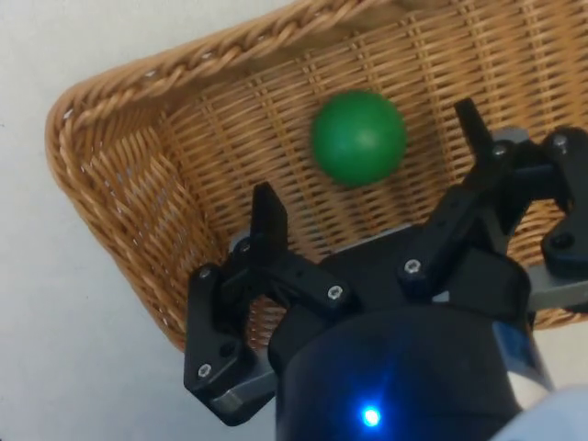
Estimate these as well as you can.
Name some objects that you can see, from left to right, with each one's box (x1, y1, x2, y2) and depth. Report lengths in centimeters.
- brown wicker basket: [46, 0, 588, 348], 29.1 cm
- green ball: [311, 90, 407, 187], 25.1 cm

